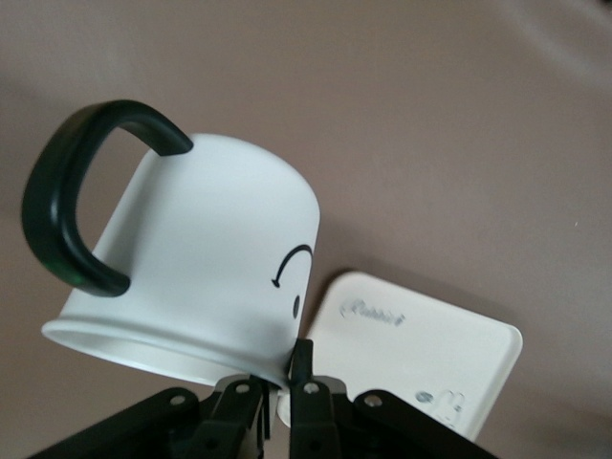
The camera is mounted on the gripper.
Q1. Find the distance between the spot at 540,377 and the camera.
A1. about 55 centimetres

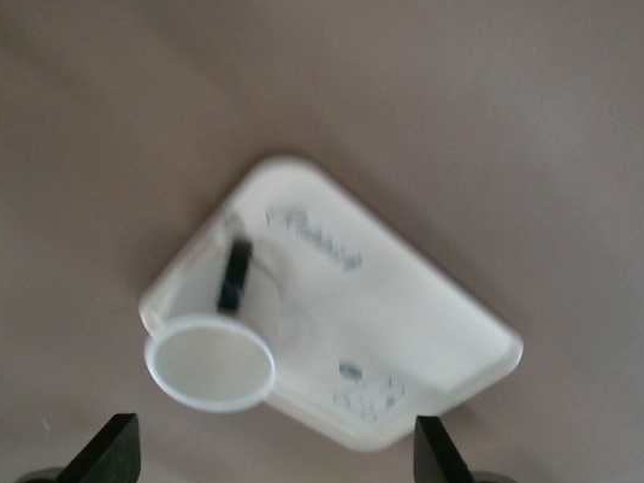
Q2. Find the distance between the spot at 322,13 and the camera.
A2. about 29 centimetres

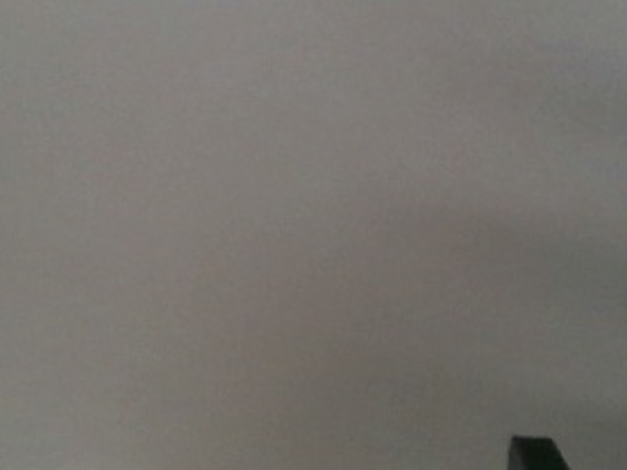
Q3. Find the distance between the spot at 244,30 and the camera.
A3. about 54 centimetres

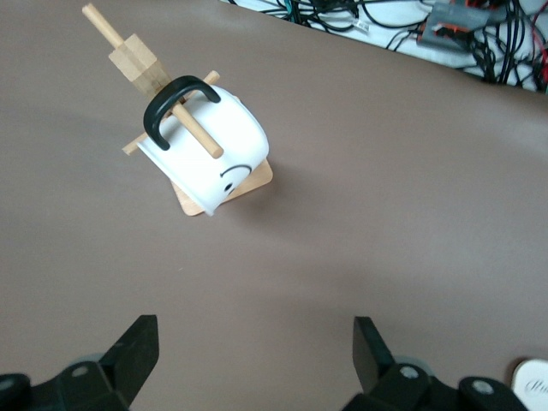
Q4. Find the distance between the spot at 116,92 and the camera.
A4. about 57 centimetres

